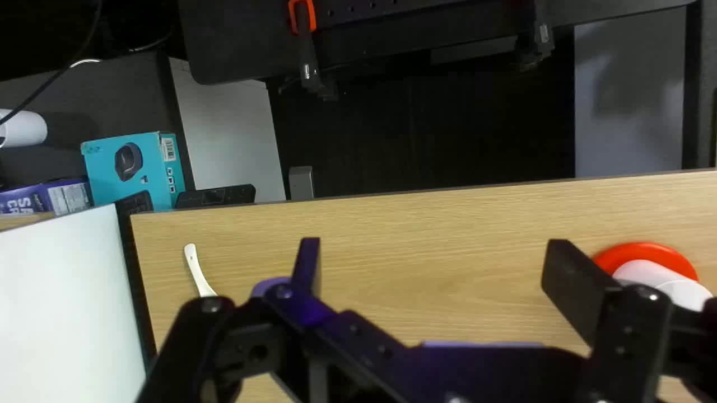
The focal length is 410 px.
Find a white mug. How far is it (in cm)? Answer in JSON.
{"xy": [23, 130], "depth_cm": 82.0}
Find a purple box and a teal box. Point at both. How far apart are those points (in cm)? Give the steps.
Purple box: pixel (60, 196), depth: about 77.4 cm
Teal box: pixel (133, 165), depth: about 78.2 cm
Difference across the image: about 14.4 cm
Depth difference = 78.2 - 77.4 = 0.8 cm
Total distance = sqrt(difference across the image^2 + depth difference^2) = sqrt(14.4^2 + 0.8^2) = 14.4 cm
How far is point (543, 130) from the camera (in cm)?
119.6
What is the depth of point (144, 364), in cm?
72.4
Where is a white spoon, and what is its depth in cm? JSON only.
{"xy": [190, 249], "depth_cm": 62.0}
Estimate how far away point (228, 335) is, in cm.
10.0
